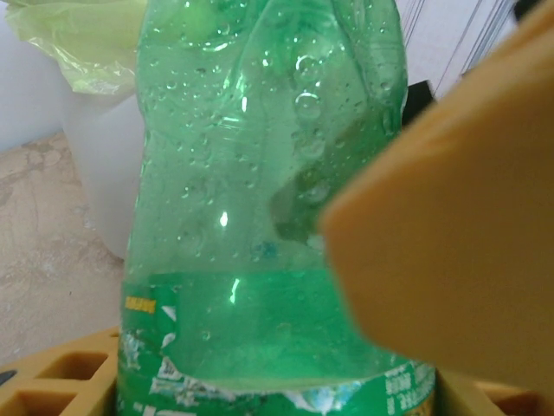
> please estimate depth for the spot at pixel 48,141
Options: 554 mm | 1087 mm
554 mm
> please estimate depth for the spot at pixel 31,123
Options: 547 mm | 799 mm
547 mm
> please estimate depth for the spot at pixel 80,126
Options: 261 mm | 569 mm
261 mm
